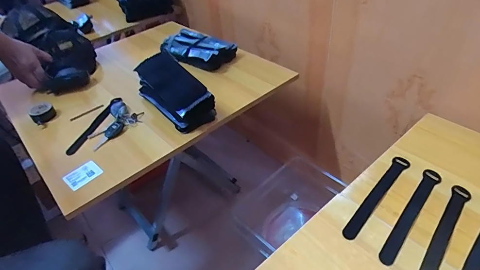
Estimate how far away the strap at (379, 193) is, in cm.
49.3
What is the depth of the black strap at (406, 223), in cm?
46.1
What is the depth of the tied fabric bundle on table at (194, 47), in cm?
89.4
